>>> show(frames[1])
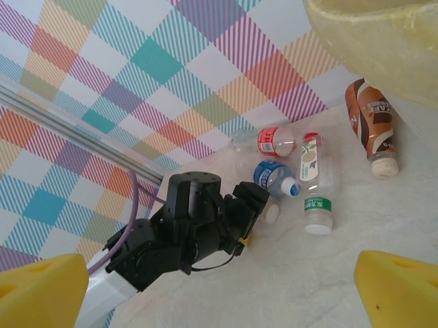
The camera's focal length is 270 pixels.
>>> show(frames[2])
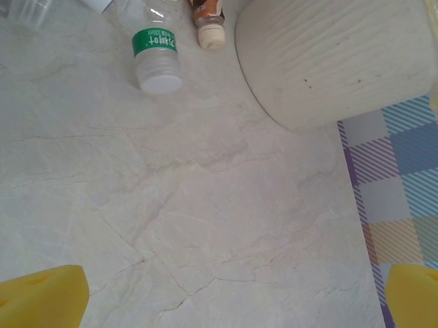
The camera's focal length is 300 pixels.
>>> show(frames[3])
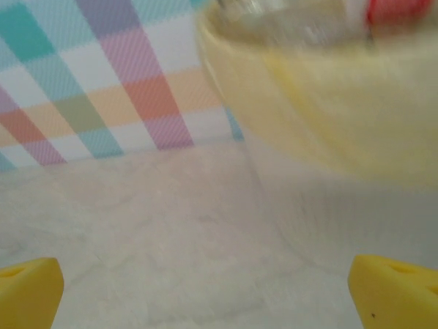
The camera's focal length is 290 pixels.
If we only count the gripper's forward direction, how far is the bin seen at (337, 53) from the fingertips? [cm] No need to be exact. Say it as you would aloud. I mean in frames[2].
twenty-nine centimetres
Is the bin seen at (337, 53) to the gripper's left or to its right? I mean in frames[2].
right
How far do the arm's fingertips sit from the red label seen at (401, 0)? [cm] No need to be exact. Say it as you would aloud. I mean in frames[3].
twenty-six centimetres
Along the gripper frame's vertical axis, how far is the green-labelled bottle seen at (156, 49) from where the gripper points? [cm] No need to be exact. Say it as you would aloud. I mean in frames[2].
up five centimetres
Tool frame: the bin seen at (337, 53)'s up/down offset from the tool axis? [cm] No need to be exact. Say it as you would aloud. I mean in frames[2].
up four centimetres
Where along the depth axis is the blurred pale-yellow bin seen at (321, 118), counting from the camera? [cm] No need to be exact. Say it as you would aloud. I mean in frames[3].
seventeen centimetres
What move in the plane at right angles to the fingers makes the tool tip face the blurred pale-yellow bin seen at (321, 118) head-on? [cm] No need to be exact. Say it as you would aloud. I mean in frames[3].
right seven centimetres / up two centimetres
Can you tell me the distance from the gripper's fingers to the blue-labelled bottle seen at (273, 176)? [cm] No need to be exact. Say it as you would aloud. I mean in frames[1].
forty-one centimetres
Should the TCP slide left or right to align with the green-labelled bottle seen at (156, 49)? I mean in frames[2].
left
